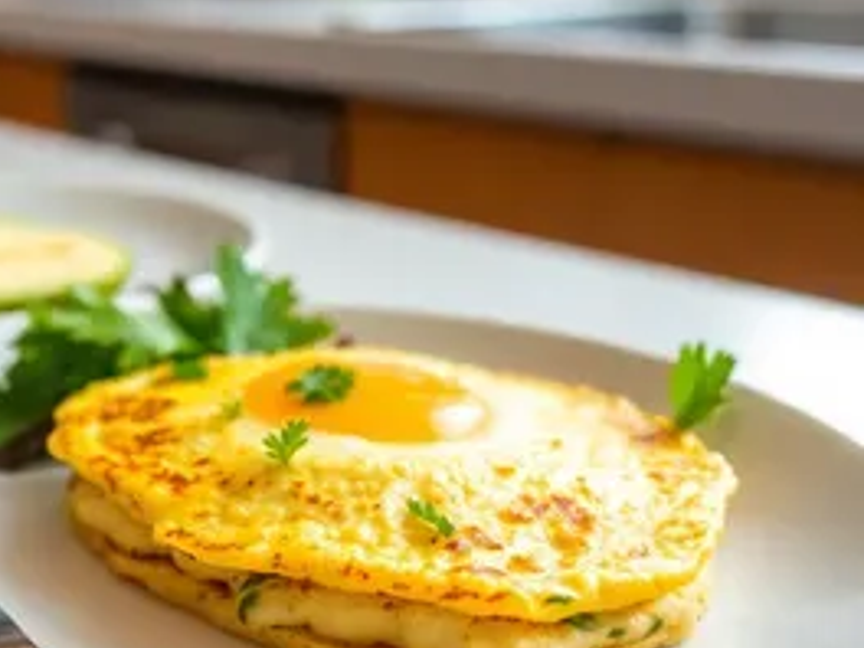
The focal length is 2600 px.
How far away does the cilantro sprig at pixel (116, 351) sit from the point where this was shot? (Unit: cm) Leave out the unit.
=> 62.0
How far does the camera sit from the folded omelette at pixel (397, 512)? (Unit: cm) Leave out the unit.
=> 51.5
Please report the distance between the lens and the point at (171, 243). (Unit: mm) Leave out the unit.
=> 779
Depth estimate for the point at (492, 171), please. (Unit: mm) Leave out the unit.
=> 1285
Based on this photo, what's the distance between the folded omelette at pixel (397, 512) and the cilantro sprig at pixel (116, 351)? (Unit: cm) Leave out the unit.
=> 12.7
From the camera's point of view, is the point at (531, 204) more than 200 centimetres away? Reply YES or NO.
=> NO
